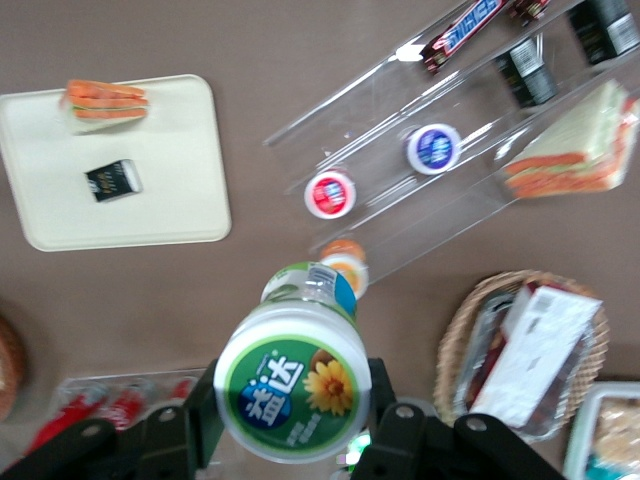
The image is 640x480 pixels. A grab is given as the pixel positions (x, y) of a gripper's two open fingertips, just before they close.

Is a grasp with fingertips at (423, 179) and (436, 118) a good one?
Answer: Yes

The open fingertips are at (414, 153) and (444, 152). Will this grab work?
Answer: No

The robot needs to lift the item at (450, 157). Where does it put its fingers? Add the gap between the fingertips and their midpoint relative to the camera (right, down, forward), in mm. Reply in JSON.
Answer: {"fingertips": [[424, 180], [434, 116]], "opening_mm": 75, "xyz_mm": [126, -109, 460]}

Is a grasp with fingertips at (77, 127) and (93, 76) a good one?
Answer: Yes

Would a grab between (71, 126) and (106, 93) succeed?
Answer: Yes

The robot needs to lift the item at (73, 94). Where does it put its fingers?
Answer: [[88, 76], [93, 129]]

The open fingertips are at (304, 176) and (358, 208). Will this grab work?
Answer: Yes

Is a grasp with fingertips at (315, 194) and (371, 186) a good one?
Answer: No

